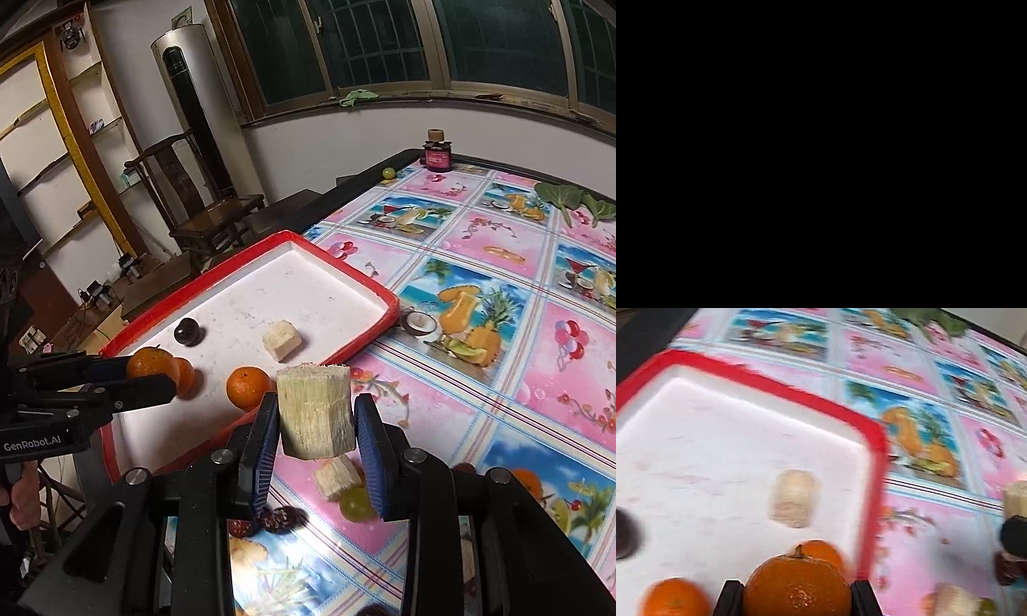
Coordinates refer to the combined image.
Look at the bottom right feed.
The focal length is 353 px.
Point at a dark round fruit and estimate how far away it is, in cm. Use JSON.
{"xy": [617, 533], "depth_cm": 17.3}
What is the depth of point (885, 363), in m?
0.42
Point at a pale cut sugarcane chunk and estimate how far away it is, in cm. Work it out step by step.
Pixel: (794, 498)
Edges: (786, 526), (802, 470)
Apparent span = √((802 - 786)² + (526 - 470)²) = 58 px
True span ≈ 3.8 cm
Depth = focal length · true span / apparent span = 353 · 3.8 / 58 = 23.1 cm
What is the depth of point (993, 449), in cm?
36.2
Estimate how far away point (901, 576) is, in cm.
23.4
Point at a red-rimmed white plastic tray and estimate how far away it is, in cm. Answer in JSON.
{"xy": [660, 444], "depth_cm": 24.6}
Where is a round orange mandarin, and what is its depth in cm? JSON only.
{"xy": [797, 602], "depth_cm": 10.3}
